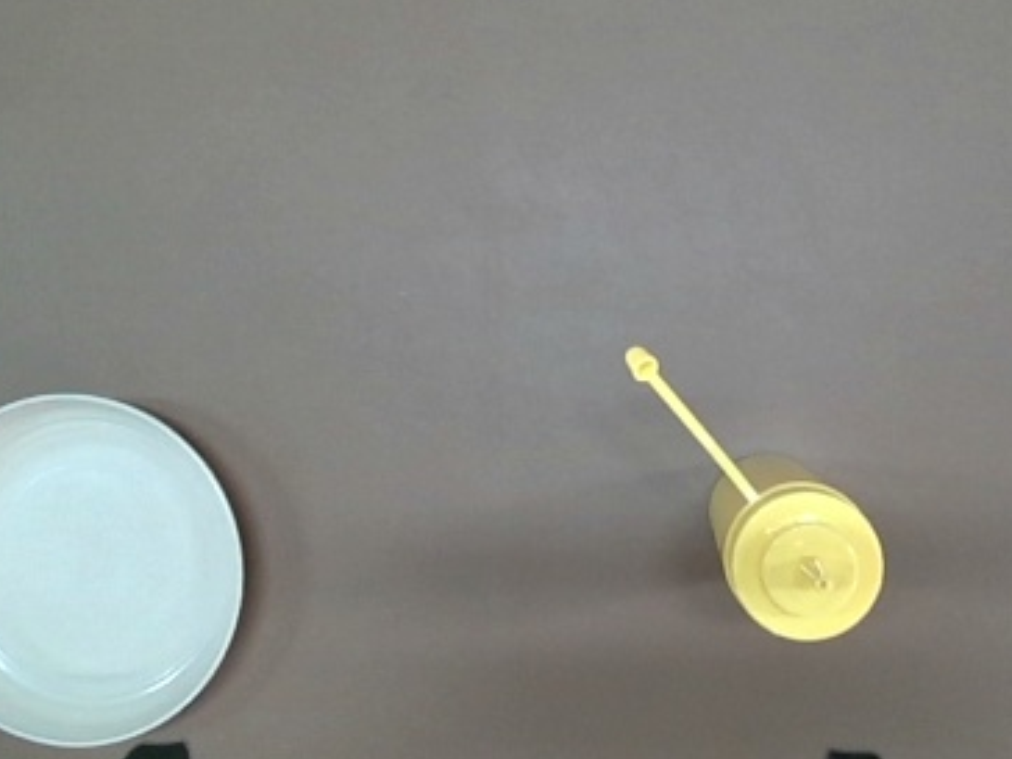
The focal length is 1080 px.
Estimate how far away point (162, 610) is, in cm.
61.2
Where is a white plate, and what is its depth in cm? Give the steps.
Location: (70, 546)
Edge pixels: (70, 396), (70, 746)
Size in the image = 746 - 396 = 350 px
Real size: about 19.8 cm
Distance = focal length * real size / size in the image = 1080 * 19.8 / 350 = 61.1 cm
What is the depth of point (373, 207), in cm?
60.6
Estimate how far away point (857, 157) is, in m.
0.590
